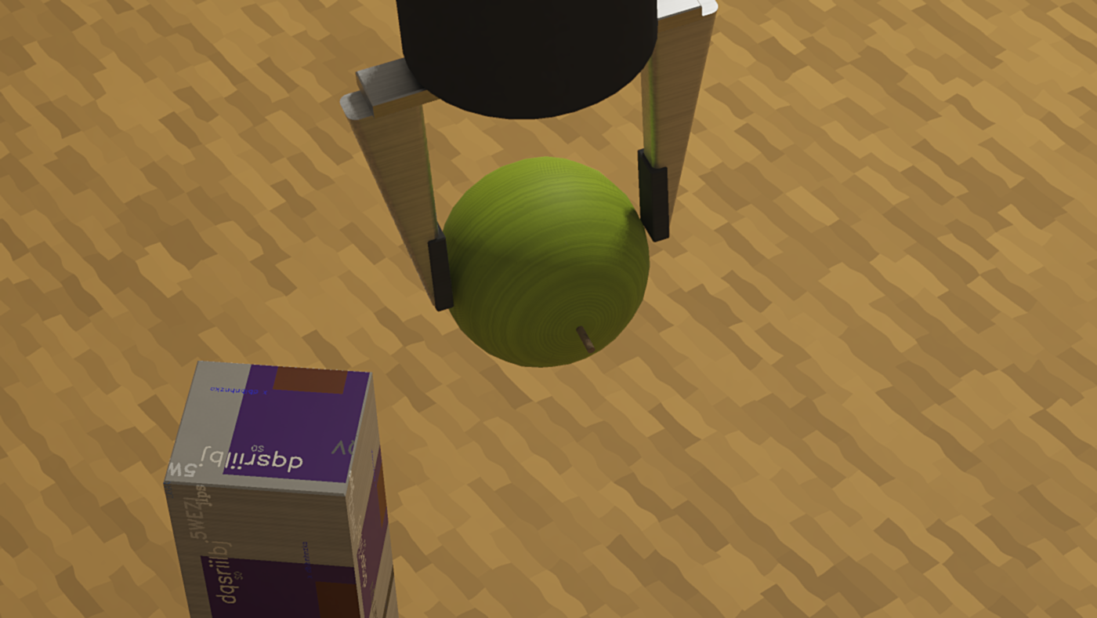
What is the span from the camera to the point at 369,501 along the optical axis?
1033 millimetres

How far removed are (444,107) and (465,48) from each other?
694mm

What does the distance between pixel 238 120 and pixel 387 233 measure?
12.5 cm

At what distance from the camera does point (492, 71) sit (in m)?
0.726

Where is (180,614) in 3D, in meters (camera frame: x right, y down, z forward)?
(-0.168, 0.140, 1.176)

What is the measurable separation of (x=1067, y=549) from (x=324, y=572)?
14.72 inches

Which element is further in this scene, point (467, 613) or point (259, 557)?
point (467, 613)

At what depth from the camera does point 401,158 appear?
2.533 feet

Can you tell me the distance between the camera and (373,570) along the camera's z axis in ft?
3.459

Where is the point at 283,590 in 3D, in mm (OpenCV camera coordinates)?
(-106, 112, 1022)

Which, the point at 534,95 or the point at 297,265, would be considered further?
the point at 297,265

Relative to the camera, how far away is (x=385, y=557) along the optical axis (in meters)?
1.086

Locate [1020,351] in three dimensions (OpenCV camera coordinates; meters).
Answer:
(0.235, 0.021, 1.277)

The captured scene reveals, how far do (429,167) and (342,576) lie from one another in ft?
0.914

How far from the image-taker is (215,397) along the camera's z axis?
3.318ft

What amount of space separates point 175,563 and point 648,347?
0.260 metres

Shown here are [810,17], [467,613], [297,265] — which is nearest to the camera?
[467,613]

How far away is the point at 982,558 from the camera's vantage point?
1.187 metres

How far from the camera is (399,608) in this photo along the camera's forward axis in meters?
1.175

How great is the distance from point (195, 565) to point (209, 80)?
0.480m

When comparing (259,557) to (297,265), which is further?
(297,265)

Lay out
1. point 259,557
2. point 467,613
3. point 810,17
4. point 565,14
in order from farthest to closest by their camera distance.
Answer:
point 810,17
point 467,613
point 259,557
point 565,14

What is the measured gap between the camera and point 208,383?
1.017m
